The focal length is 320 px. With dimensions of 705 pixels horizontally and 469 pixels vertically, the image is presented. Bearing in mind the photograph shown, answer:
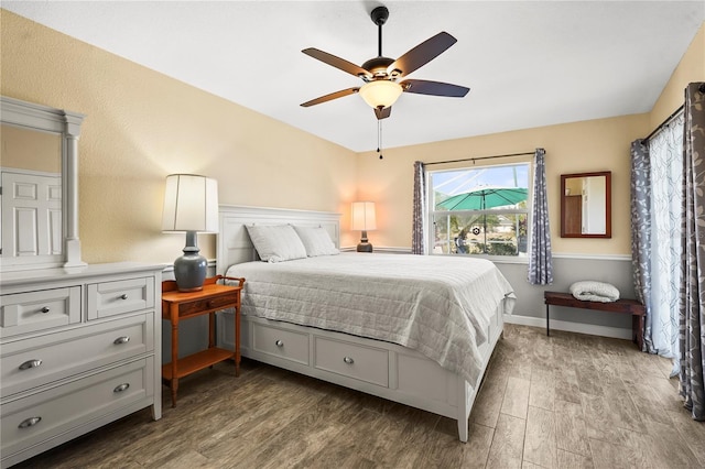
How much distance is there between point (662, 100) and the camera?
3037 mm

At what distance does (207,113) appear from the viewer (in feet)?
10.1

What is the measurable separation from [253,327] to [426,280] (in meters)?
1.61

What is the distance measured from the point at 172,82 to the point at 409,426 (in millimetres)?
3230

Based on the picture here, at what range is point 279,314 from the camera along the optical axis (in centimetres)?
262

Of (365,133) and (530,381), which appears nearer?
(530,381)

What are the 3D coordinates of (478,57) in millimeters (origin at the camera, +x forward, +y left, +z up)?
(2449, -954, 1337)

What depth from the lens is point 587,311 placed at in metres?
3.76

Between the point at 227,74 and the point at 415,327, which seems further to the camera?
the point at 227,74

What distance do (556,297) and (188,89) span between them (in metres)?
4.32

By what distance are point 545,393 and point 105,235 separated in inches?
134

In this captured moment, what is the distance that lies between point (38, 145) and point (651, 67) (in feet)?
14.6

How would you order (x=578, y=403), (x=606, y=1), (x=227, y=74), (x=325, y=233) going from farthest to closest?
1. (x=325, y=233)
2. (x=227, y=74)
3. (x=578, y=403)
4. (x=606, y=1)

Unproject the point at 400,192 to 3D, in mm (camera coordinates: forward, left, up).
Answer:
(5055, -748, 662)

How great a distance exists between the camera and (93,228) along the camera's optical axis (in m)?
2.29

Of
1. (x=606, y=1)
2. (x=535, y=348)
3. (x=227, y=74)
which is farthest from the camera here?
(x=535, y=348)

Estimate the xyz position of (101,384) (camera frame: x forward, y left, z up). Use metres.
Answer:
(1.80, 1.40, -0.84)

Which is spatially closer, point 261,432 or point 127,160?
point 261,432

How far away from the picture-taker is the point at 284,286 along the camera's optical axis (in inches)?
103

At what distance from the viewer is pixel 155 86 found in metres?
2.67

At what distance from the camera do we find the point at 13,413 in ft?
4.91

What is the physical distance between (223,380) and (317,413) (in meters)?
0.94

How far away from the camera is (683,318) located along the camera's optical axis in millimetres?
2199
